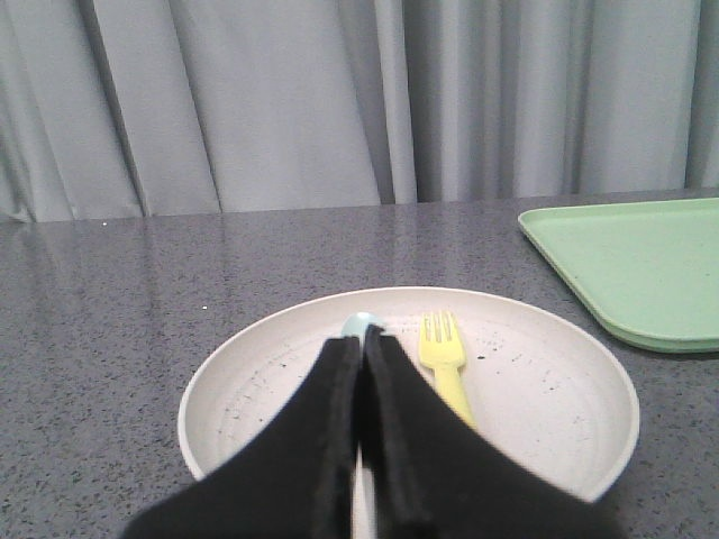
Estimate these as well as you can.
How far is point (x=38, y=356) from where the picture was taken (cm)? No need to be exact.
36 cm.
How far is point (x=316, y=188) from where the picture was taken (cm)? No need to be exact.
66 cm.
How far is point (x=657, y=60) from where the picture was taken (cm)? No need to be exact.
59 cm.
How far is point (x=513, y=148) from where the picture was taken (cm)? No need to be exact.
65 cm.
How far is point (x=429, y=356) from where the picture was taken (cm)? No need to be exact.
30 cm.
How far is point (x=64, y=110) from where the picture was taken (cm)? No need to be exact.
62 cm.
